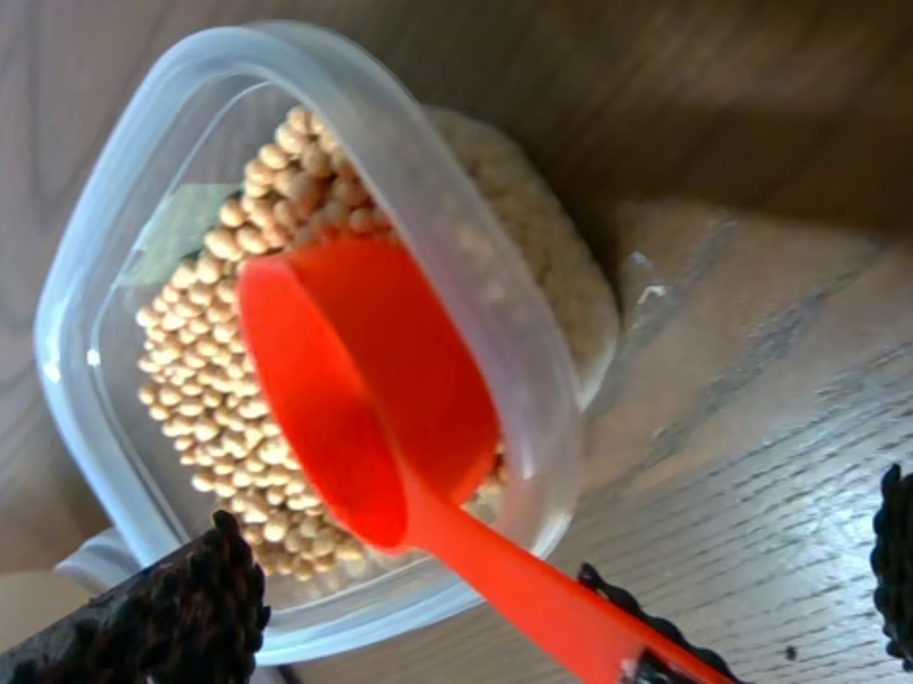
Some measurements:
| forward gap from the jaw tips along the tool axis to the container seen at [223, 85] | 50 mm. |
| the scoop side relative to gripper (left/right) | Left. |
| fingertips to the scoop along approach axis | 19 mm. |
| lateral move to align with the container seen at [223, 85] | 59 mm left. |
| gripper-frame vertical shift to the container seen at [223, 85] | 65 mm up. |
